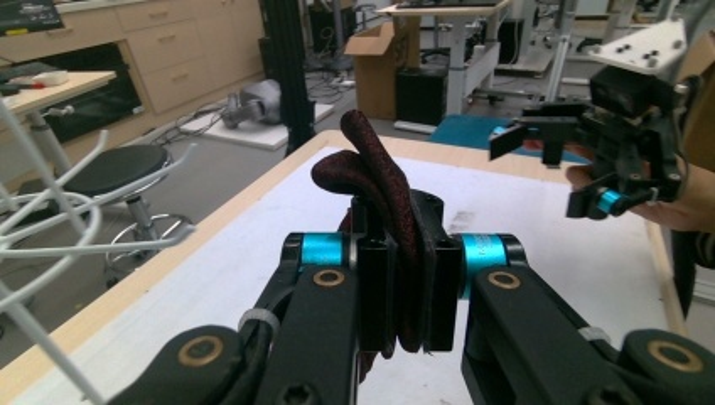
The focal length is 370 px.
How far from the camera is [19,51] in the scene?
1.867m

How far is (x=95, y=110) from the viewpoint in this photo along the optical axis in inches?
90.49

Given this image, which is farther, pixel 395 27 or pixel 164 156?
pixel 395 27

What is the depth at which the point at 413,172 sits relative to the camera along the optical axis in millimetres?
596

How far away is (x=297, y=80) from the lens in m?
1.504

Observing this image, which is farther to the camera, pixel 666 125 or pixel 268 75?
pixel 268 75

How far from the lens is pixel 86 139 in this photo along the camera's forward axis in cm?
229.1

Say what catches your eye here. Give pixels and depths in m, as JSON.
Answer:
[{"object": "dark red cloth", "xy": [388, 210], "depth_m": 0.091}]

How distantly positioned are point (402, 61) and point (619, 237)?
6.933ft

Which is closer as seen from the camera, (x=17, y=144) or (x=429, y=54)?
(x=17, y=144)

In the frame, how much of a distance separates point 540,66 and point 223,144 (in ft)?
8.134

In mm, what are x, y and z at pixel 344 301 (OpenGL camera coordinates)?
(-2, -18, -66)

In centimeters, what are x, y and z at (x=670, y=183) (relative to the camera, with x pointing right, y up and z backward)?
(21.4, 1.3, -24.8)

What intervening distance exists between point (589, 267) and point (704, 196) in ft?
0.432

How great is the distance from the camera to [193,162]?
2189 millimetres

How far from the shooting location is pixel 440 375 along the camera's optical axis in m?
0.310

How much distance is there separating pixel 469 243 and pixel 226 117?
2622 millimetres

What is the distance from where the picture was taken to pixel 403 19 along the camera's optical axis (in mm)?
2219
